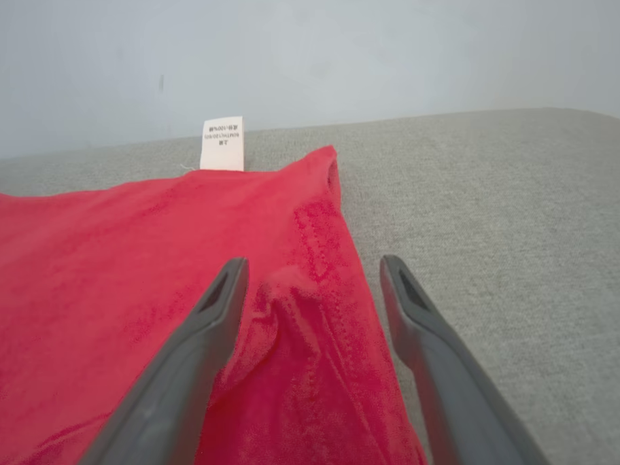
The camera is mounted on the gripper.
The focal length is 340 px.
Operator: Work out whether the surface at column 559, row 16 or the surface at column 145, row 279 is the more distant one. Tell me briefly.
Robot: That would be the surface at column 559, row 16.
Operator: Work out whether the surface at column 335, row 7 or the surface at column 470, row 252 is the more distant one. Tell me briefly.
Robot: That would be the surface at column 335, row 7.
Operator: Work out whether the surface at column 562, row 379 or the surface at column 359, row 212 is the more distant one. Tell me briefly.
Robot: That would be the surface at column 359, row 212.
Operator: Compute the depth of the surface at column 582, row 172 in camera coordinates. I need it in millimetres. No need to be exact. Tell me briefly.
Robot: Looks like 198 millimetres.
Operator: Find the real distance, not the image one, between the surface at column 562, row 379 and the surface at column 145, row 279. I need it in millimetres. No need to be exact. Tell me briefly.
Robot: My estimate is 162 millimetres.
